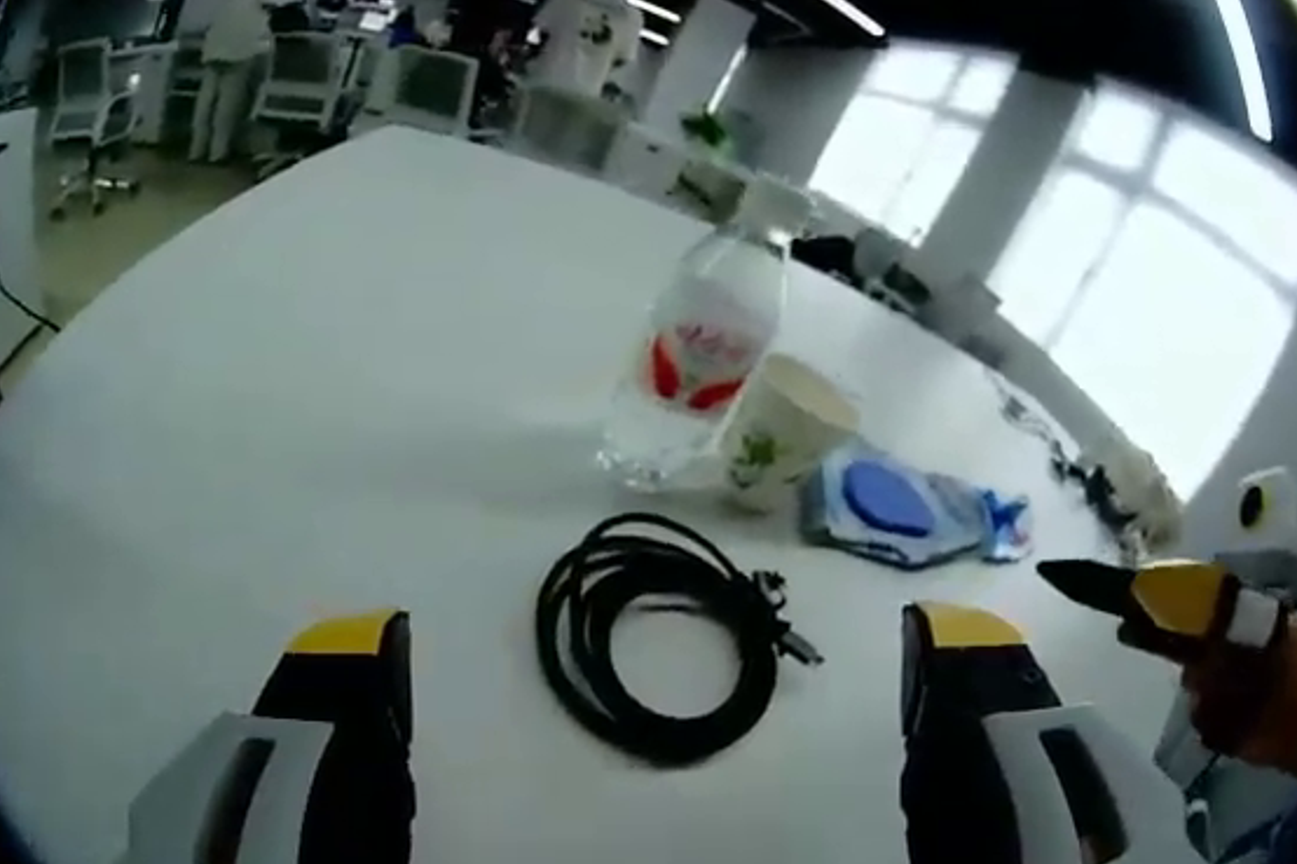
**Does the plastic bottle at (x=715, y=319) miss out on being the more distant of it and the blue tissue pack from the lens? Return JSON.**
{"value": "yes"}

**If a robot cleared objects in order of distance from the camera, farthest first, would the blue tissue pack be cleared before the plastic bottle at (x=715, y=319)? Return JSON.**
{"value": "yes"}

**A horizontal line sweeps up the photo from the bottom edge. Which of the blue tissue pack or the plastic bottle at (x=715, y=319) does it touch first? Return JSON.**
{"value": "the blue tissue pack"}

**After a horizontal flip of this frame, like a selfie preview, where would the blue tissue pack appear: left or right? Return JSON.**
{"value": "left"}

